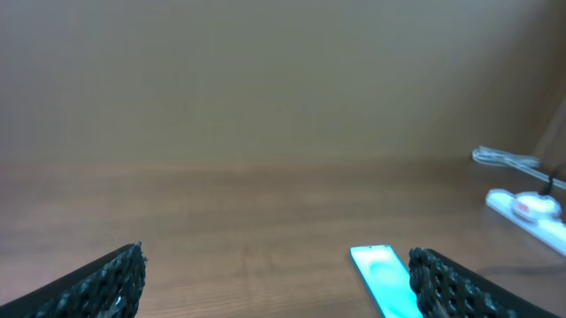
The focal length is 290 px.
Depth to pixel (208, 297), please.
33.4 centimetres.

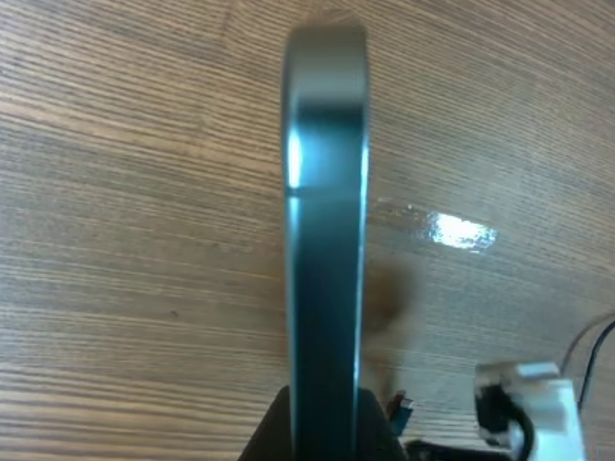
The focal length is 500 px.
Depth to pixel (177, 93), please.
23.1 centimetres.

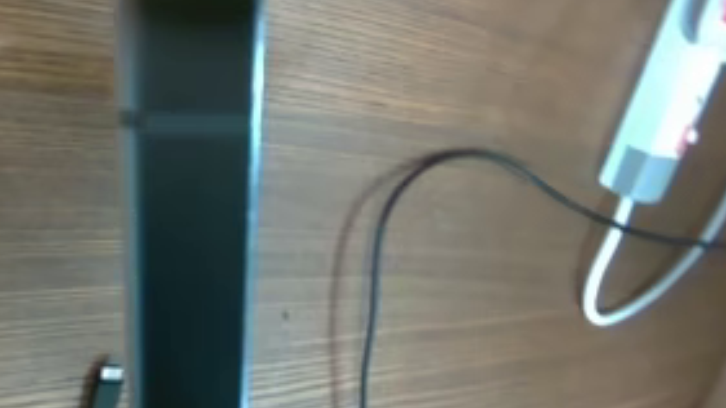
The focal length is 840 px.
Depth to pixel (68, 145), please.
28.5 centimetres.

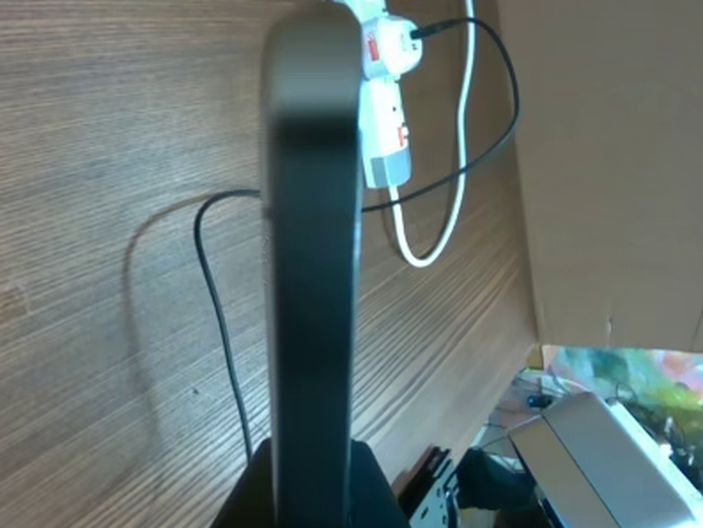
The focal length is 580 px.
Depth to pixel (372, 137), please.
53.5 centimetres.

